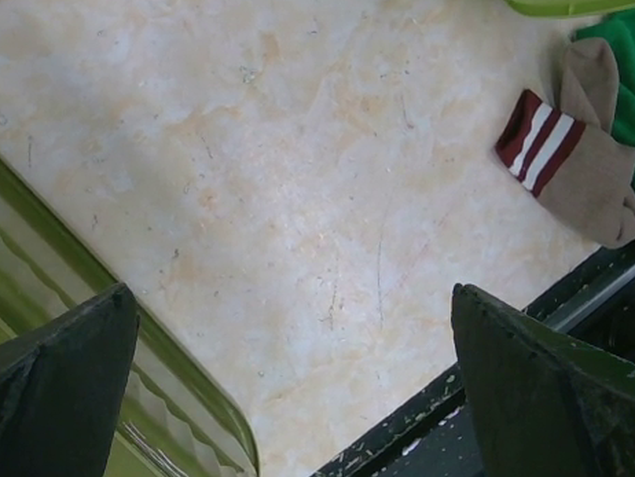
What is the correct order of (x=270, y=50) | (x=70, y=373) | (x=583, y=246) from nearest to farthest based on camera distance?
(x=70, y=373)
(x=270, y=50)
(x=583, y=246)

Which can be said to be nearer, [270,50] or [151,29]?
[151,29]

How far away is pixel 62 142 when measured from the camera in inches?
12.48

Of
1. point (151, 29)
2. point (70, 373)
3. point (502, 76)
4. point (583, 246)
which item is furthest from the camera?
point (583, 246)

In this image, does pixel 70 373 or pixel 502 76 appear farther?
pixel 502 76

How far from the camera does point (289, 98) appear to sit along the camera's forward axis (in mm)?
369

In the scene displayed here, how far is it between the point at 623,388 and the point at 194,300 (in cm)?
29.9

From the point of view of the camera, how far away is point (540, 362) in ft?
0.314

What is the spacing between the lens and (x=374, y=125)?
394mm

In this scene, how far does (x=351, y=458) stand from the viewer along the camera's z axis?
0.400 metres

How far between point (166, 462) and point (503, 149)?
13.52 inches

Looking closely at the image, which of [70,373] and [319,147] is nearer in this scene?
[70,373]

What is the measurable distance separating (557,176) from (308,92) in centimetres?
22.1

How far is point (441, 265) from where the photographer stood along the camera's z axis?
42.0cm

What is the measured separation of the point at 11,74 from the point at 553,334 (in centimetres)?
32.3

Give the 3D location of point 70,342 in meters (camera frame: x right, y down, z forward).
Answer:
(-0.050, 0.021, 0.105)

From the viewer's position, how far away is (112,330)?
0.128 m

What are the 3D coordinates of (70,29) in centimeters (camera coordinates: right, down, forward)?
(-15.0, -12.7, 31.6)

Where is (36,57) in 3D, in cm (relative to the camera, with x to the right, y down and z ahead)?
(-16.8, -10.9, 30.9)

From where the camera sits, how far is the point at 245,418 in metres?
0.365

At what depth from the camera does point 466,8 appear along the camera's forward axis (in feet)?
1.376

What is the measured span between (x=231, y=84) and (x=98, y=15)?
3.60 inches

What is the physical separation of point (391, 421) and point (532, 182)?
0.222 metres
